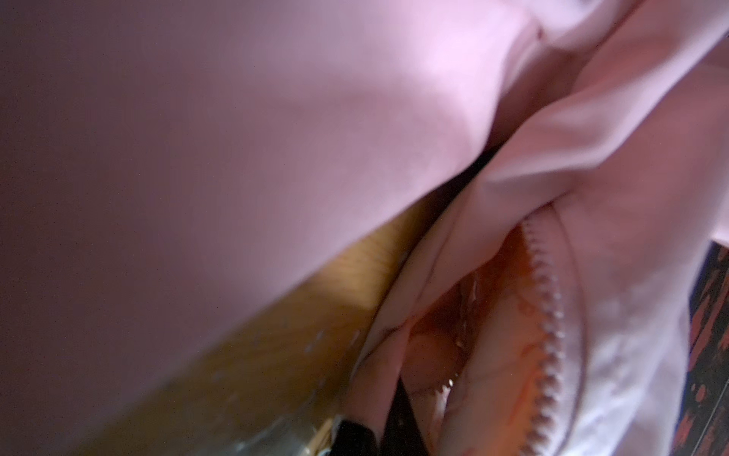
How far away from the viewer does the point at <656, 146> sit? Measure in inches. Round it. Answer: 2 in
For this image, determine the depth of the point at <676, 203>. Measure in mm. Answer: 54 mm
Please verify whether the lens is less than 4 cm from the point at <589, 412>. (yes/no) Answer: no
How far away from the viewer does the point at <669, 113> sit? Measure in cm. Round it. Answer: 6 cm
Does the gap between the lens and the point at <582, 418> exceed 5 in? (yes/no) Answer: no
